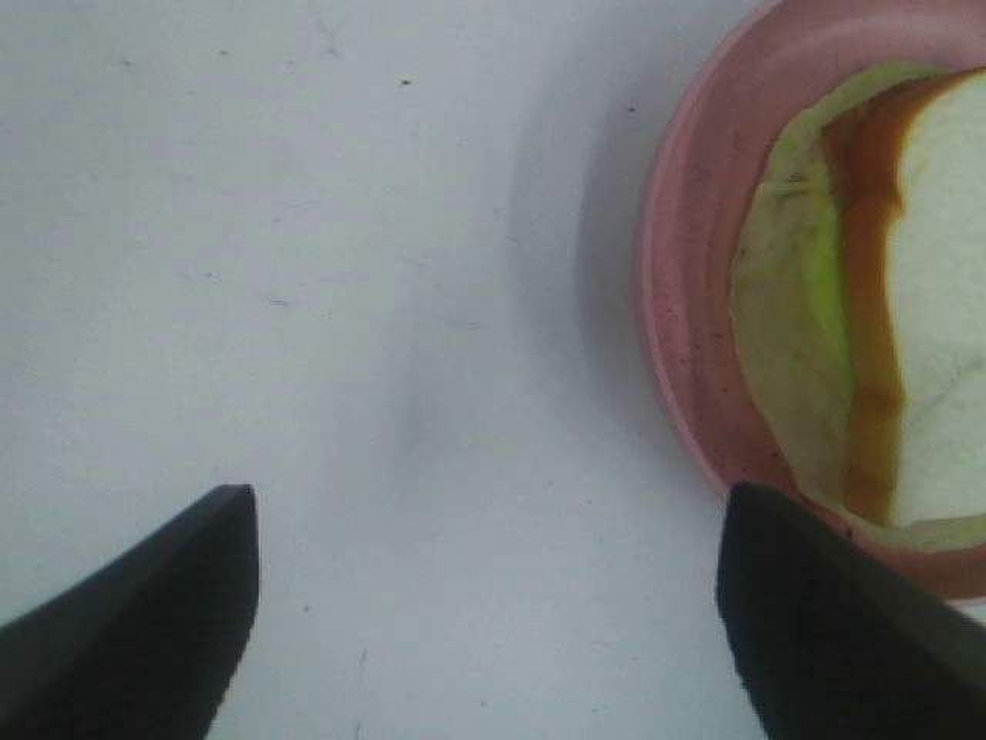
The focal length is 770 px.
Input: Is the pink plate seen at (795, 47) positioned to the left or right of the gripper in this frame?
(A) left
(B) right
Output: (B) right
